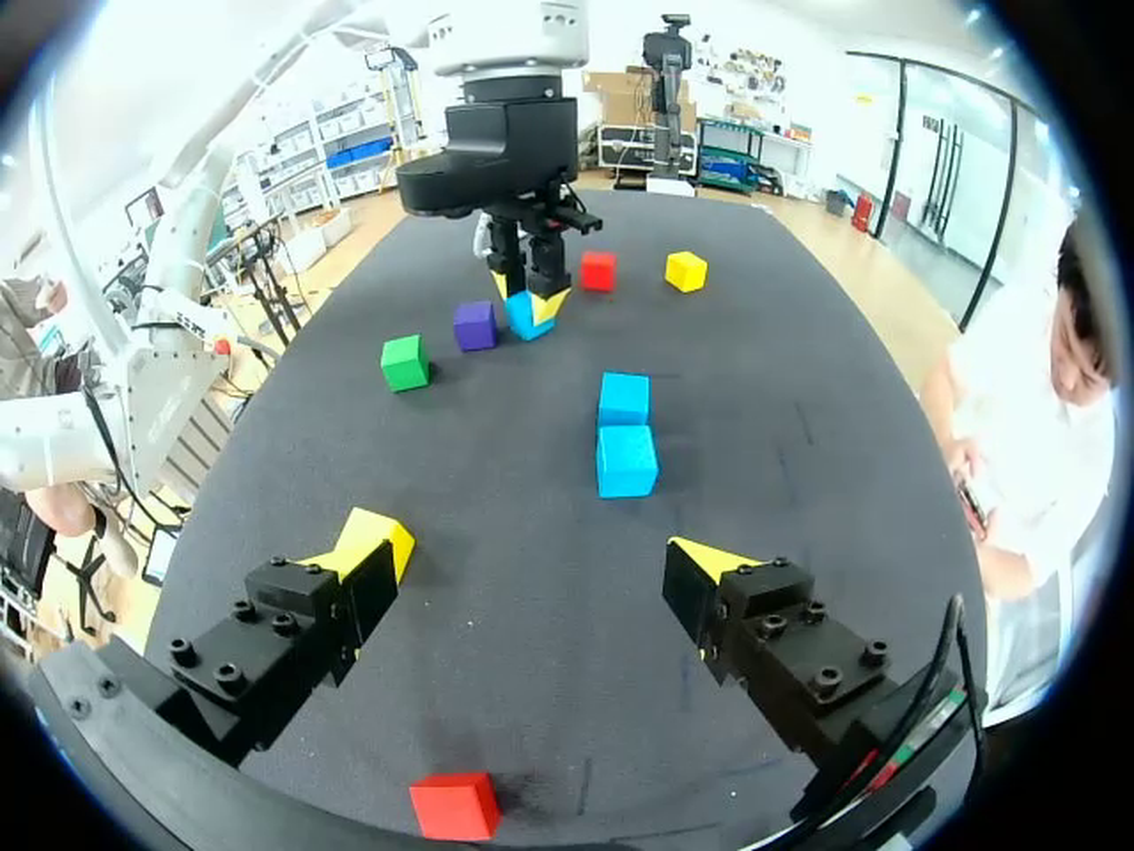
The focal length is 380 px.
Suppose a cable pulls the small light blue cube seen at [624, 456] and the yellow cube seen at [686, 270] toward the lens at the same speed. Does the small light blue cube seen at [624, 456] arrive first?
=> yes
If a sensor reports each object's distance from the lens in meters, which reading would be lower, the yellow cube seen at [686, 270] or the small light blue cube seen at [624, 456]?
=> the small light blue cube
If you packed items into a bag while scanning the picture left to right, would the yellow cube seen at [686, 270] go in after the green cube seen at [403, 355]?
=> yes
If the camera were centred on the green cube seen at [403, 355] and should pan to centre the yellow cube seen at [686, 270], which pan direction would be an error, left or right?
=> left
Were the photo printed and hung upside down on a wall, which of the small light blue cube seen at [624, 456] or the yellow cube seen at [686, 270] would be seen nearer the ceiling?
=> the small light blue cube
